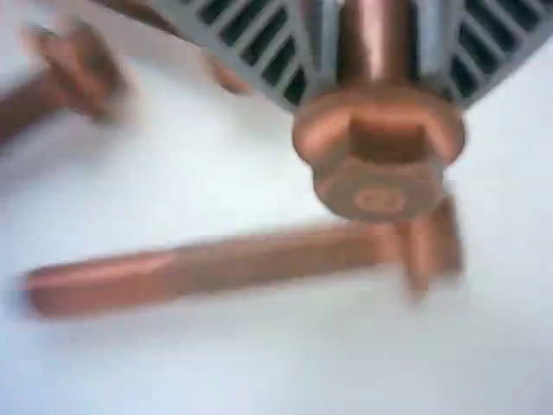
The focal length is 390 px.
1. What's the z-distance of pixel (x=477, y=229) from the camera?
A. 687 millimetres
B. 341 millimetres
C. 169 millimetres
C.
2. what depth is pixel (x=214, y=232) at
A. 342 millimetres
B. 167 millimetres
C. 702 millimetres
B.
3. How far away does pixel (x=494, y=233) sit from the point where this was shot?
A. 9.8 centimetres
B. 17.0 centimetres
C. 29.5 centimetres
B.
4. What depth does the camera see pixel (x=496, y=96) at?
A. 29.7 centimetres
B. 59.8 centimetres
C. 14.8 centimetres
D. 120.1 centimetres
C.
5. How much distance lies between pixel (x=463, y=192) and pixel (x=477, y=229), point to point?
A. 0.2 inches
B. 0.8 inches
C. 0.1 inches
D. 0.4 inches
B.
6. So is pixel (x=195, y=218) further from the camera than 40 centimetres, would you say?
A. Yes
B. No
B.
